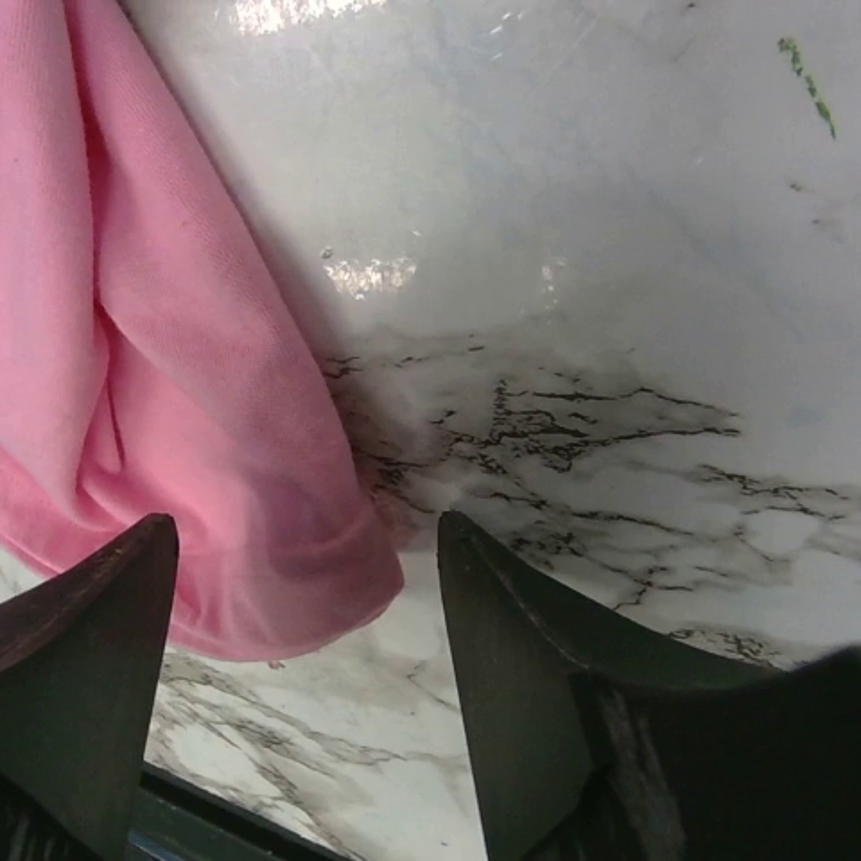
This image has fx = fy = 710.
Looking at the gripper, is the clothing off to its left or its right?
Confirmed: left.

